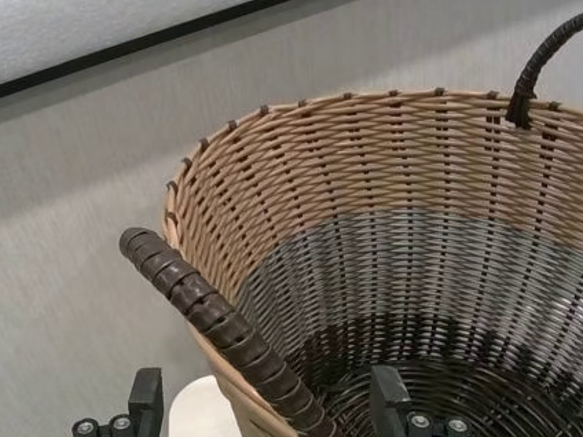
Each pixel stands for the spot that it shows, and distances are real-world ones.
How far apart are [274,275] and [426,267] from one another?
0.506 ft

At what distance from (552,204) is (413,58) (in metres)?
0.276

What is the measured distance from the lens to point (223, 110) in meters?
0.572

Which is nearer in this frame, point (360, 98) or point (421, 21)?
point (360, 98)

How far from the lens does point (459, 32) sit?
0.683m

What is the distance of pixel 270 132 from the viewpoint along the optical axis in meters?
0.474

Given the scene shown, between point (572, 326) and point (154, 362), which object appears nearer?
point (572, 326)

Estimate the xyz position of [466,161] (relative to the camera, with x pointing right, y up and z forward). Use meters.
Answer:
(0.151, 0.050, 0.489)

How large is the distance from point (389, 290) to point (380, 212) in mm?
92

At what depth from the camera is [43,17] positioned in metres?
0.432

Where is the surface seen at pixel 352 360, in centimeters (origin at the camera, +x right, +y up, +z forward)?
(6.6, -15.6, 60.1)

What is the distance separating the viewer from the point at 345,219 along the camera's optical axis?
0.530 m

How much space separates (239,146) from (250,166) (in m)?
0.022

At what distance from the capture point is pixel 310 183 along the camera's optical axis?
0.505 meters

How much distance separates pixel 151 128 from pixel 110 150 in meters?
0.047

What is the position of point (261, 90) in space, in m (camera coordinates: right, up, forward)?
(-0.033, 0.139, 0.584)

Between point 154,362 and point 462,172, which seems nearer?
point 462,172

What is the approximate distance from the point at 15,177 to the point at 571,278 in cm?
50.9

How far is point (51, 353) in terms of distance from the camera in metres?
0.586

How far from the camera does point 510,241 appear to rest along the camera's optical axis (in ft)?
1.654

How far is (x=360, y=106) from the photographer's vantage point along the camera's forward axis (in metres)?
0.483
